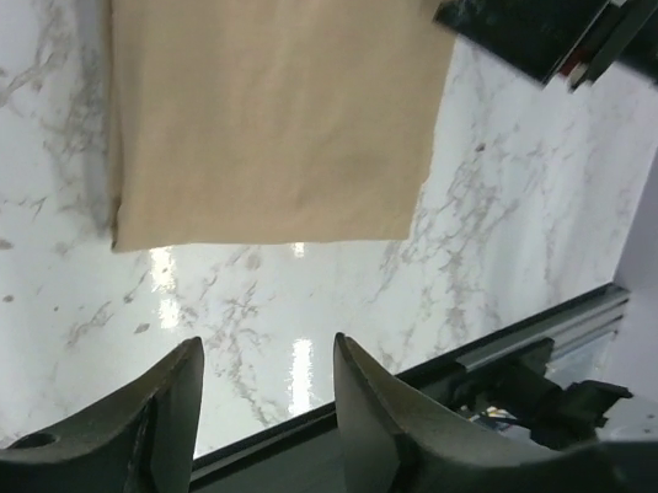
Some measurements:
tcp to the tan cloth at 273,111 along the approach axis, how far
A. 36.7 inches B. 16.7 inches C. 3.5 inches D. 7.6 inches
D
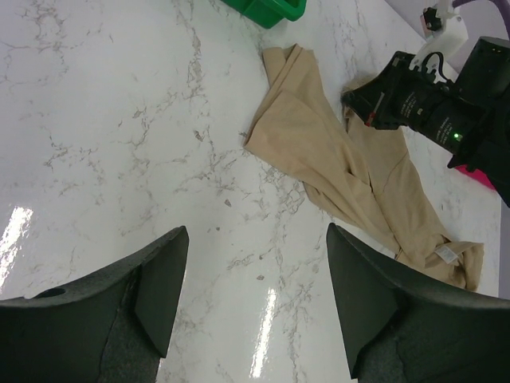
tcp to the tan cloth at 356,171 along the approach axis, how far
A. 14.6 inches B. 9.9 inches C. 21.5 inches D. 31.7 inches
B
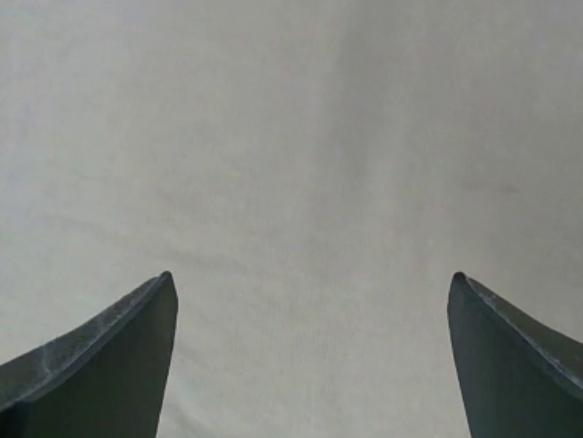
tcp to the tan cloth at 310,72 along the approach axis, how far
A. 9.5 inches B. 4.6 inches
B
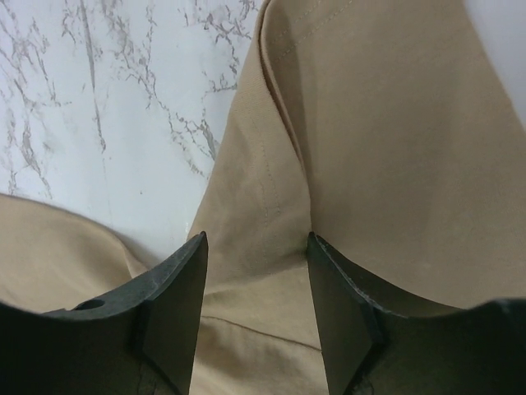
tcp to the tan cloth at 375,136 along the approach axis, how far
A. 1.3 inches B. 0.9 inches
B
